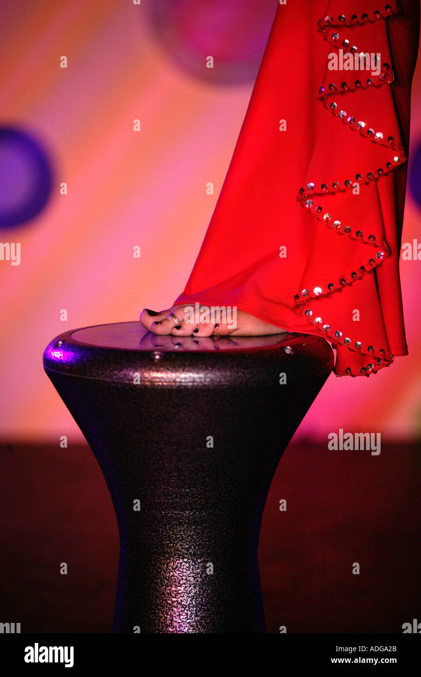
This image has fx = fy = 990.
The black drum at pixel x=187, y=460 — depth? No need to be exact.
The black drum at pixel x=187, y=460 sits about 95 cm away.
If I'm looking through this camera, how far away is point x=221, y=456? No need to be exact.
Its depth is about 96 cm.
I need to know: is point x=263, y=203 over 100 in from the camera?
no
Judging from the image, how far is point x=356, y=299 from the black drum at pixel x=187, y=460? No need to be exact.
roughly 23 cm
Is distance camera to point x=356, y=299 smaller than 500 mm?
no
